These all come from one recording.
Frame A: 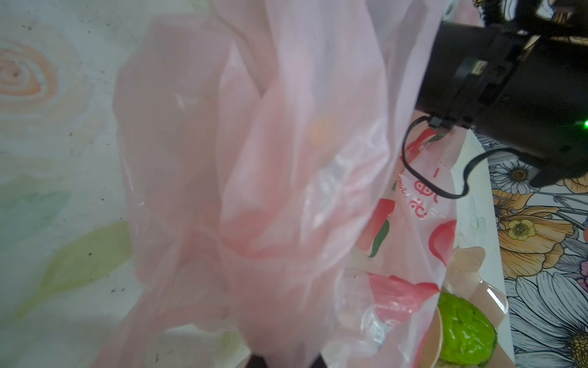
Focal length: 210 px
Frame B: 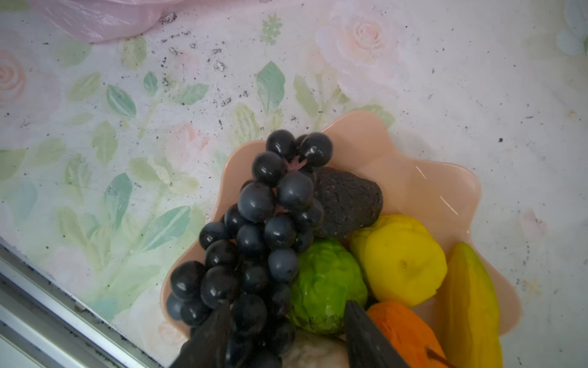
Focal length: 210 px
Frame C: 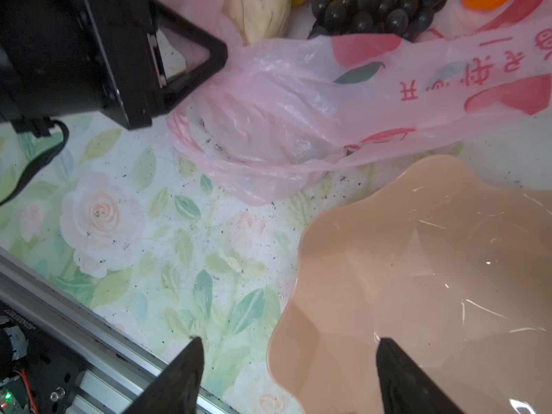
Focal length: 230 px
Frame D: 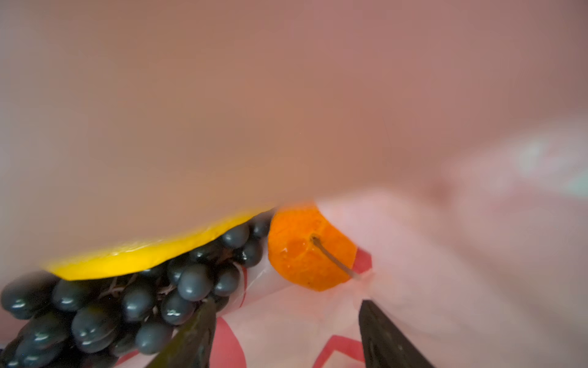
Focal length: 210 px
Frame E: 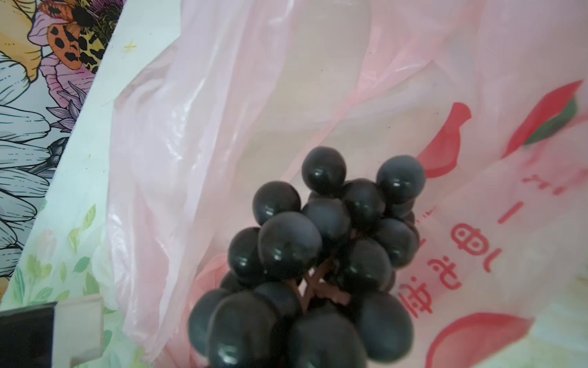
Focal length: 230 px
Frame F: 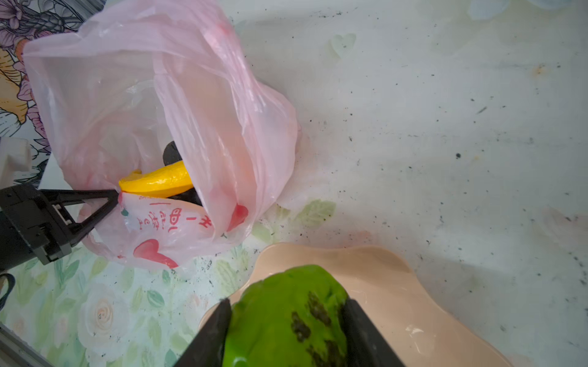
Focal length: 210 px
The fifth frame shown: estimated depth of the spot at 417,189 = 3.6 inches
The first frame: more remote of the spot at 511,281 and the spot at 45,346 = The spot at 511,281
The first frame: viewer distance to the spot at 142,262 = 5.1 inches
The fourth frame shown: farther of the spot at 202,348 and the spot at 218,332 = The spot at 218,332
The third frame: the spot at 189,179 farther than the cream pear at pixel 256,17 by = 2.1 inches
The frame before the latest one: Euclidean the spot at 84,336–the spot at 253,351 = 4.6 inches
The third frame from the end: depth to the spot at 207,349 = 3.3 inches
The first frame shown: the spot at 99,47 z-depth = 5.4 inches
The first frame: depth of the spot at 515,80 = 4.4 inches
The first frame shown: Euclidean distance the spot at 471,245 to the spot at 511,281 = 12.5 inches
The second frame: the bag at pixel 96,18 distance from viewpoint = 8.1 inches
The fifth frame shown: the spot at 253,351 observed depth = 2.3 inches
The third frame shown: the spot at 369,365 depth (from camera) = 8.1 inches
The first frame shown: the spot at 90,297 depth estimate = 4.5 inches
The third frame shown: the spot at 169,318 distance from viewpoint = 10.1 inches
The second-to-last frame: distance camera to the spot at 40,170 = 13.6 inches
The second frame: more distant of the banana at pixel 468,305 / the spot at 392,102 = The spot at 392,102
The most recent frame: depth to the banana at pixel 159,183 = 8.9 inches
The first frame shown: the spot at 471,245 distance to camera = 18.6 inches
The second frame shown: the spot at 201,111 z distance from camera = 8.2 inches
